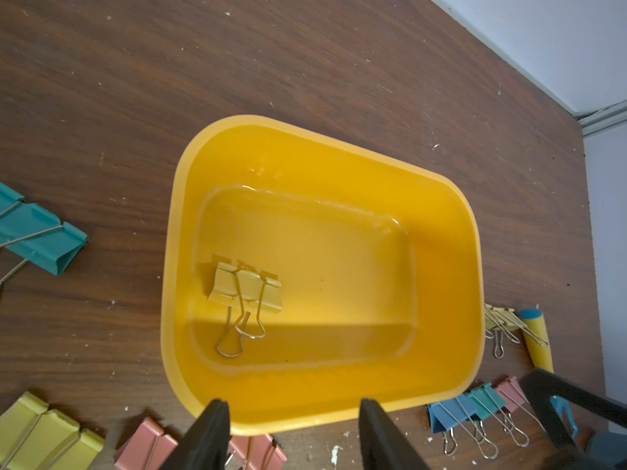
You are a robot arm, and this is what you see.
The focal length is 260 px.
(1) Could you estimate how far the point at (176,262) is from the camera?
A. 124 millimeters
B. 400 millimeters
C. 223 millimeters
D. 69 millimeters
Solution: A.
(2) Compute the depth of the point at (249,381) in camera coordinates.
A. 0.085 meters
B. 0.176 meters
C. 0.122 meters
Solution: B.
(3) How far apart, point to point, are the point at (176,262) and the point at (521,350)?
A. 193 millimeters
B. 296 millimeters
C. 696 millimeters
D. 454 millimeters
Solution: D.
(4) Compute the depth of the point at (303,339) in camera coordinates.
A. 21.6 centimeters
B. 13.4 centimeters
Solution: A.
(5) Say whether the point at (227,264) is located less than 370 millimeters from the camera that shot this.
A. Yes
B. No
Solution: A.
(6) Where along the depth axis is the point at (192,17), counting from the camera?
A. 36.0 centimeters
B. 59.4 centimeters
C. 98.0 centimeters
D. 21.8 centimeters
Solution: D.
